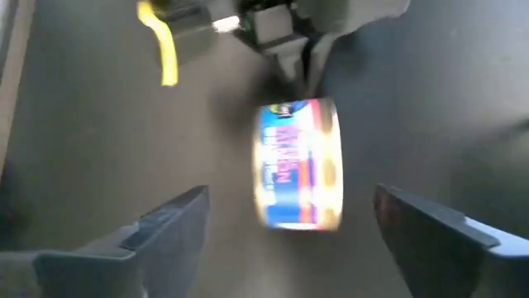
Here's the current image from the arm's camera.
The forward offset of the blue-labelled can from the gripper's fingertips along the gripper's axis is 44 millimeters.
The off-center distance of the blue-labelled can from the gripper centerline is 7 millimeters to the right.
